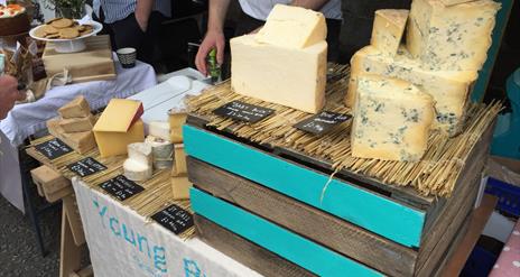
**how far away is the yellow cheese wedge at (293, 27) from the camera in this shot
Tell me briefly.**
The yellow cheese wedge at (293, 27) sits about 47.6 inches away.

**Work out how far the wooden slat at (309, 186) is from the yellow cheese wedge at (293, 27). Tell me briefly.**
The distance is about 11.8 inches.

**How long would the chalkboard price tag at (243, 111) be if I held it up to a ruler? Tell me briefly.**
It's about 4.1 inches long.

